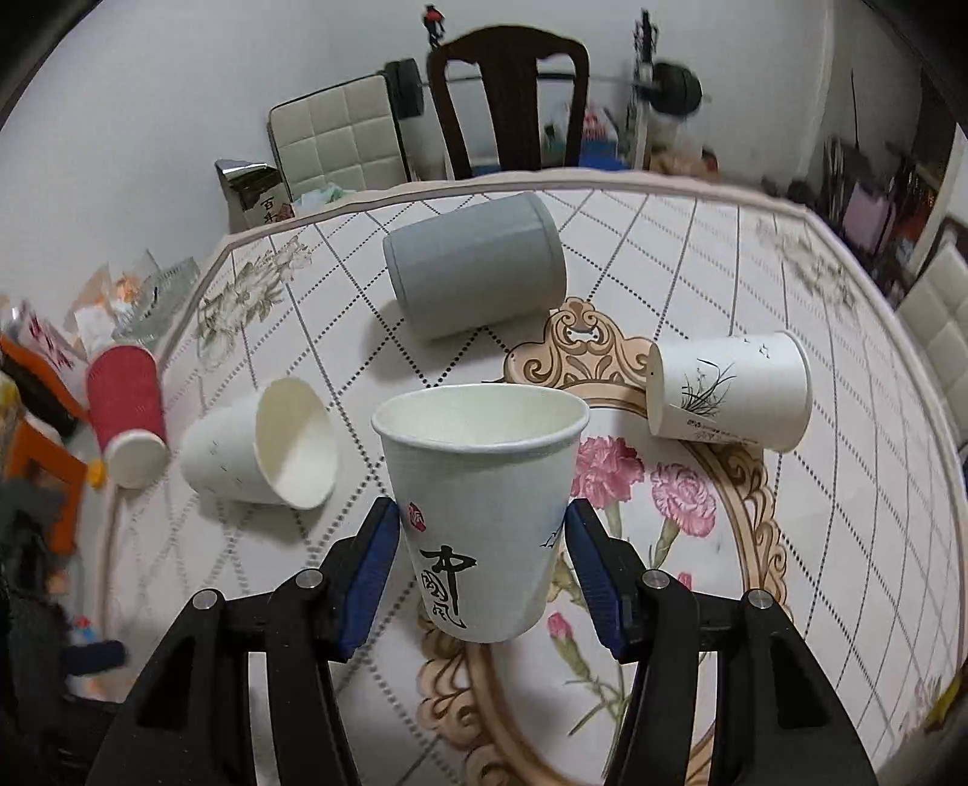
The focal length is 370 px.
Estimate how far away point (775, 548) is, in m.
0.158
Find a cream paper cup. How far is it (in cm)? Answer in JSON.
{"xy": [737, 389], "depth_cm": 15.3}
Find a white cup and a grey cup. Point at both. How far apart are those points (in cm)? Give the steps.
White cup: pixel (478, 459), depth: about 8.7 cm
Grey cup: pixel (489, 263), depth: about 19.9 cm
Difference across the image: about 9.5 cm
Depth difference = 19.9 - 8.7 = 11.2 cm
Total distance = sqrt(difference across the image^2 + depth difference^2) = sqrt(9.5^2 + 11.2^2) = 14.7 cm
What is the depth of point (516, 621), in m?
0.119
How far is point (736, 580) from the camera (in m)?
0.155
